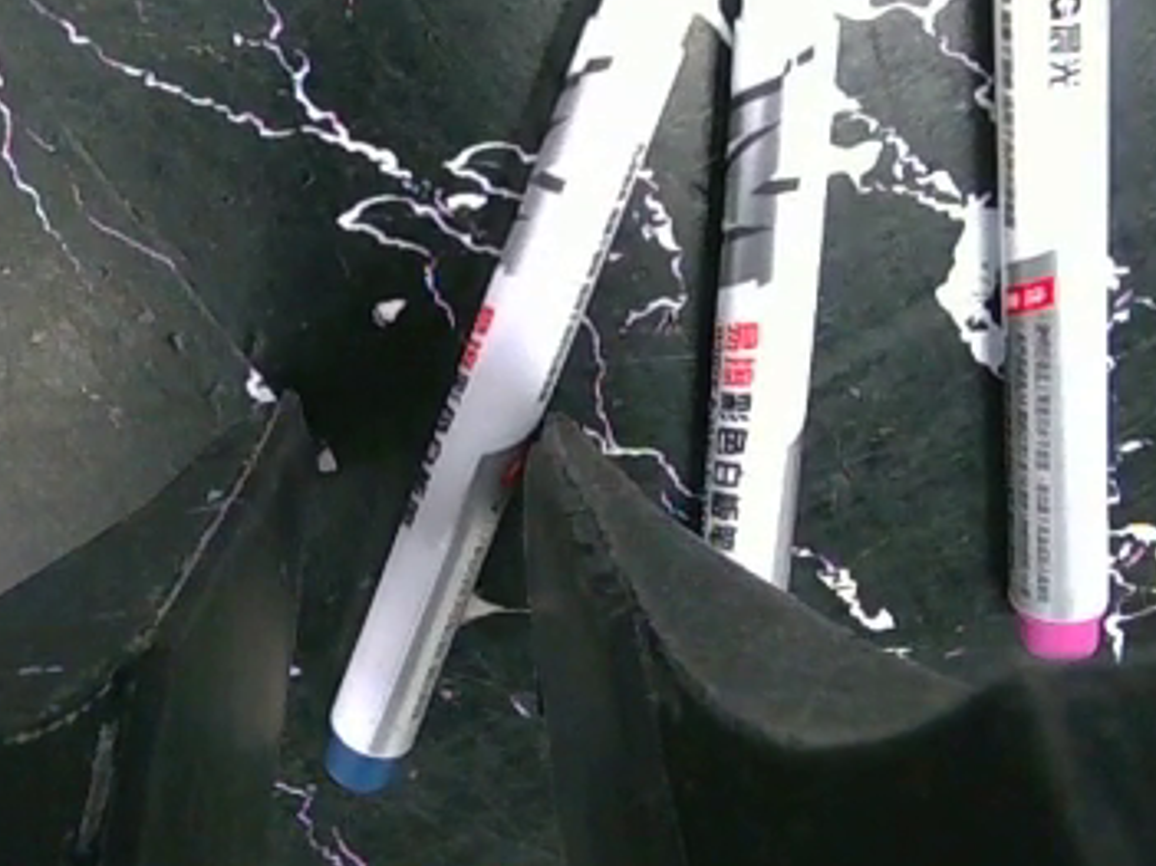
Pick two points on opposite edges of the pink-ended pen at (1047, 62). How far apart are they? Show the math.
Actual size: about 1.0 cm
Edge pixels: (997, 62), (1109, 62)
Size in the image = 1109 - 997 = 112 px
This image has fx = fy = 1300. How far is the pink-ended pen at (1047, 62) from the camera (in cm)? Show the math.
Depth = focal length * actual size / size in the image = 1300 * 1.0 / 112 = 11.6 cm
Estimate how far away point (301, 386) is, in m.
0.147
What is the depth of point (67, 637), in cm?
8.0
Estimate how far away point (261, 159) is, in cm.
13.6
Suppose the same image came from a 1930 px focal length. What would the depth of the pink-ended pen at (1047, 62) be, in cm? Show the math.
Depth = focal length * actual size / size in the image = 1930 * 1.0 / 112 = 17.2 cm
